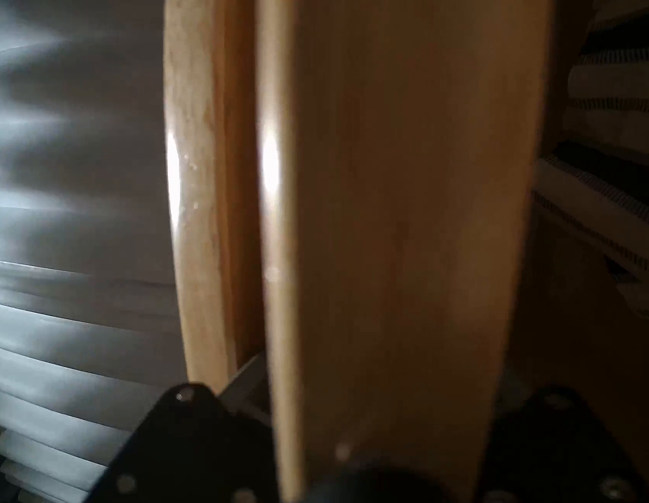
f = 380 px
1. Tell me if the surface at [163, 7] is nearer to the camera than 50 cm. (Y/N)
N
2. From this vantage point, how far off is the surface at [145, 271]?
Roughly 105.6 cm.
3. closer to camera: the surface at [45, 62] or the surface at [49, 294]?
The surface at [45, 62] is nearer.
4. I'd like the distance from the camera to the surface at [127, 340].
It's about 111.4 cm away.
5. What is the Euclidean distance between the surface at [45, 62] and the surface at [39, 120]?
Roughly 16.3 cm in a straight line.
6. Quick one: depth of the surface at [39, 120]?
Around 100.8 cm.
